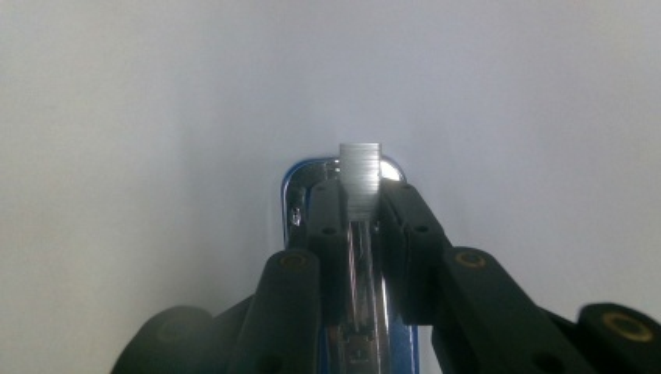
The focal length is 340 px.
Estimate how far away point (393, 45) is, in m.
0.165
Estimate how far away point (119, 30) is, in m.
0.173
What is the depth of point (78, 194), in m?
0.166
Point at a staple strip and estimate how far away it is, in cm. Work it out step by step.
Location: (360, 175)
Endpoints: (360, 144), (360, 220)
Apparent size = 220 − 144 = 76 px
Actual size ≈ 2.3 cm
Distance = focal length × actual size ÷ apparent size = 340 × 2.3 ÷ 76 = 10.3 cm
